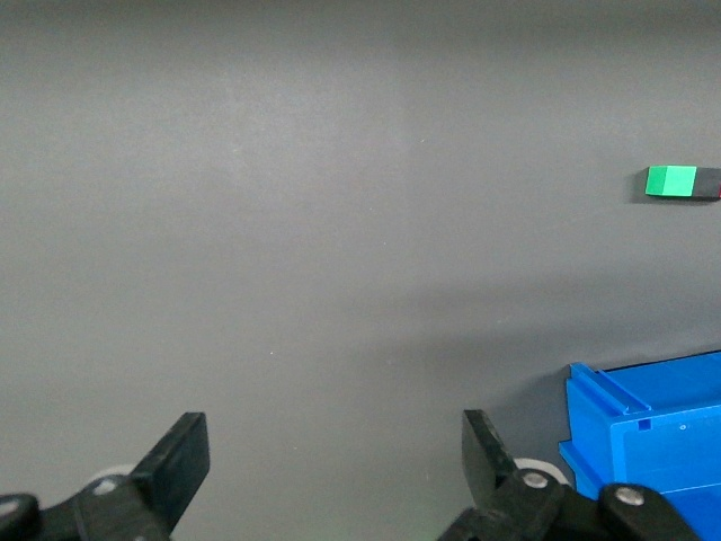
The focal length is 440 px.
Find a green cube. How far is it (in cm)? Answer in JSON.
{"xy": [669, 180], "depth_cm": 51.2}
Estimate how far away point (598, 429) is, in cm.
50.1
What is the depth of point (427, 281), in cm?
57.3
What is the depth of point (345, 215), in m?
0.556
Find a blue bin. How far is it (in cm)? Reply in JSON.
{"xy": [644, 422], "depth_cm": 44.3}
